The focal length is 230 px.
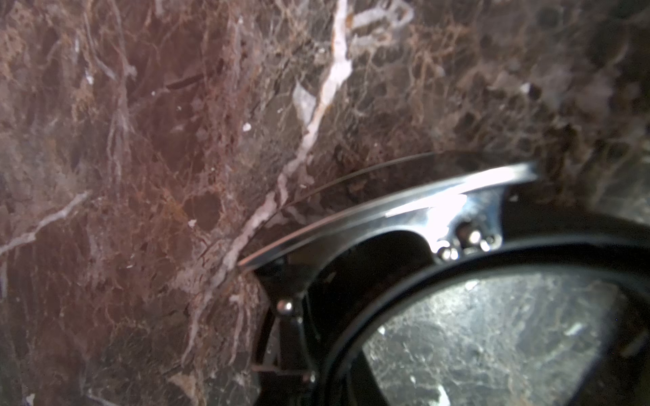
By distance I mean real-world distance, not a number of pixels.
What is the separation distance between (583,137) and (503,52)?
3.7 centimetres

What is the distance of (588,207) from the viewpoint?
7.8 centimetres

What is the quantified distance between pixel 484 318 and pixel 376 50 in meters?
0.102

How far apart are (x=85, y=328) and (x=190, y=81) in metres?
0.126

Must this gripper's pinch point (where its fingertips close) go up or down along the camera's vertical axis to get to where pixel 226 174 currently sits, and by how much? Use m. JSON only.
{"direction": "up", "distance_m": 0.059}

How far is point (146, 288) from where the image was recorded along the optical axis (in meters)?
0.106

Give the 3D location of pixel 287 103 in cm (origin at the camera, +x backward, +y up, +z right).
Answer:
(-8.6, 3.4, -1.2)

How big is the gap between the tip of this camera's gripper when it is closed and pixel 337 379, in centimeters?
2.4

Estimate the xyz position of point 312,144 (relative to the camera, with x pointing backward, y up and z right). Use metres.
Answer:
(-0.087, 0.019, -0.003)

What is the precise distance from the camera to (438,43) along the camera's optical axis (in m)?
0.077

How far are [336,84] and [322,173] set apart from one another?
31 millimetres

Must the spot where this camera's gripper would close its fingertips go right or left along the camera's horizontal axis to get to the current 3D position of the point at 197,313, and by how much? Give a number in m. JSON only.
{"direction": "left", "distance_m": 0.057}

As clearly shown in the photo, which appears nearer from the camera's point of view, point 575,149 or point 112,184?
point 575,149

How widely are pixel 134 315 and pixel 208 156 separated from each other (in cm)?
8.3

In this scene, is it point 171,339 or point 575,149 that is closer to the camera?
point 575,149

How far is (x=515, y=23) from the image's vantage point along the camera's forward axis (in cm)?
7.3

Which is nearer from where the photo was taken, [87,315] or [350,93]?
[350,93]

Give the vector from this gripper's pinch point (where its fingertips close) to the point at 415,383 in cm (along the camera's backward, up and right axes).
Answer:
(0.0, -2.2, 4.0)

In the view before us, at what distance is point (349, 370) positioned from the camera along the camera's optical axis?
66 millimetres

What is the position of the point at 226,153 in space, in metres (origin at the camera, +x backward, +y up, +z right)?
(-0.092, 0.017, -0.038)

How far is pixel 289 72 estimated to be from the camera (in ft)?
0.278

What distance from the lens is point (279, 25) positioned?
0.083 metres

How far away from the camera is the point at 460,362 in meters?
0.091

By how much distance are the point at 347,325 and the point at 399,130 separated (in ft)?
0.216

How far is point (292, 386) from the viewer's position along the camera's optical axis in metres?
0.062
